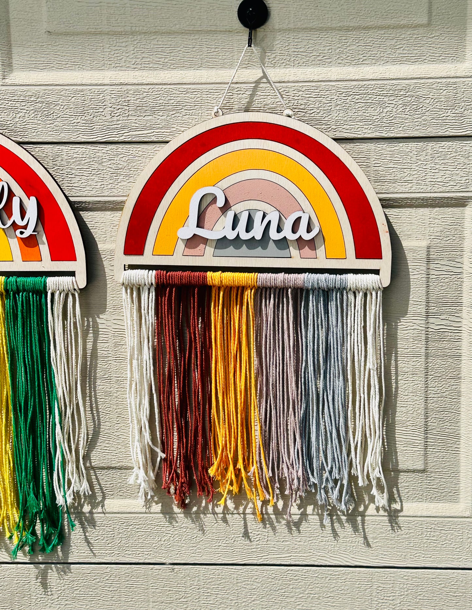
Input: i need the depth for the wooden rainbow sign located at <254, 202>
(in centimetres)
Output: Roughly 68.5 centimetres from the viewpoint.
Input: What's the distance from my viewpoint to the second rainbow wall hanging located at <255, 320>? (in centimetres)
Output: Roughly 70.9 centimetres from the viewpoint.
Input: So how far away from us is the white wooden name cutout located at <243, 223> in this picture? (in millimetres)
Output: Close to 681 millimetres.
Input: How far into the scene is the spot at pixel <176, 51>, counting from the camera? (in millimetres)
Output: Approximately 706 millimetres.
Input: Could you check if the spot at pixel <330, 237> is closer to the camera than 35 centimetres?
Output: No.
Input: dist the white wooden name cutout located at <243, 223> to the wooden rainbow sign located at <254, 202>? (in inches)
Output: That's roughly 1.1 inches.
